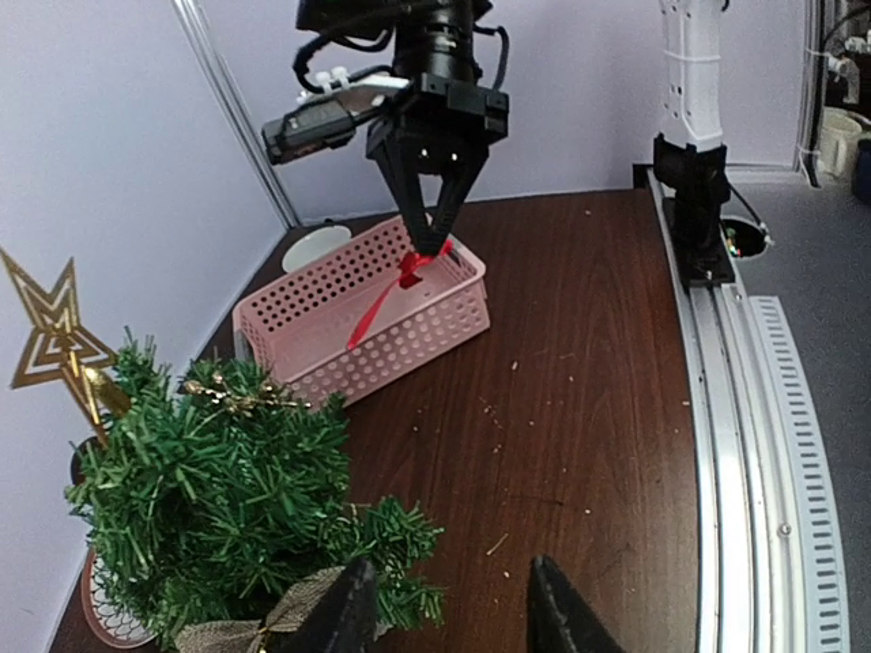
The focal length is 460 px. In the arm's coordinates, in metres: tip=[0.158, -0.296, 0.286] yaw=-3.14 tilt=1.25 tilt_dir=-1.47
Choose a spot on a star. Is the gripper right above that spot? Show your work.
Star: at (59, 350)
Going straight down, the gripper lands: below the image
Offset right in the image ≈ -0.148 m
Offset up in the image ≈ 0.063 m
Image right, in the arm's axes = (cos(yaw), sin(yaw)) = (cos(-3.14), sin(-3.14)) = (-1.000, -0.002)
Image up, in the arm's axes = (-sin(yaw), cos(yaw)) = (0.002, -1.000)
Move = offset right × image right + offset up × image up = -0.148 × (-1.000, -0.002) + 0.063 × (0.002, -1.000) = (0.148, -0.063) m
Goal = tip + move = (0.158, -0.296) + (0.148, -0.063) = (0.306, -0.359) m
Distance to move = √(0.148² + (-0.063)²) = 0.161 m
Lined up (within 0.02 m)? 0.161 ≥ 0.02, so no
